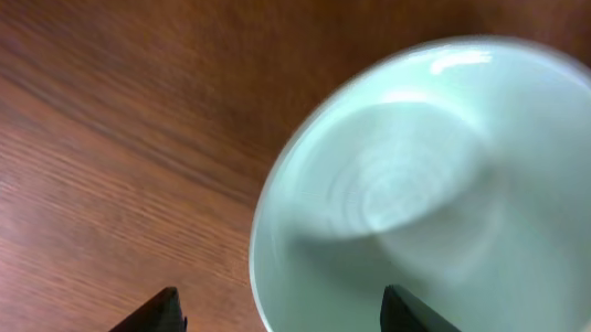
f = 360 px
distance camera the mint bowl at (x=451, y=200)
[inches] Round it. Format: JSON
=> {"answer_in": 6}
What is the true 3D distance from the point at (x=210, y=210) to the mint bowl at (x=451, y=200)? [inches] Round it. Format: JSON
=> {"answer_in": 4}
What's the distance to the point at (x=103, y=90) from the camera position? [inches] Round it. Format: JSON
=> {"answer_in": 5}
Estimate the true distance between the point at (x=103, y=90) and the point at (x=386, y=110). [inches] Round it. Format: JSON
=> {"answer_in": 4}
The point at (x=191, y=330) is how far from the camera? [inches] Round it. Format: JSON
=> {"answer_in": 6}
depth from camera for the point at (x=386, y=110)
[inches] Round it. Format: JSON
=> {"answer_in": 6}
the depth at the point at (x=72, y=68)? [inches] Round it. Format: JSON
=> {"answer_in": 5}
